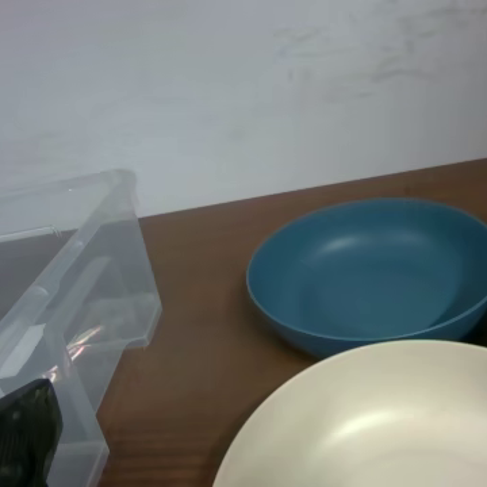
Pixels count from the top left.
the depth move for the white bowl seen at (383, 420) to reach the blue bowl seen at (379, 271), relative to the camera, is farther
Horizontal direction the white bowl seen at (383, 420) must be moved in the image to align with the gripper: left.
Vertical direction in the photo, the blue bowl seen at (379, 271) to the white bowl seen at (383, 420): down.
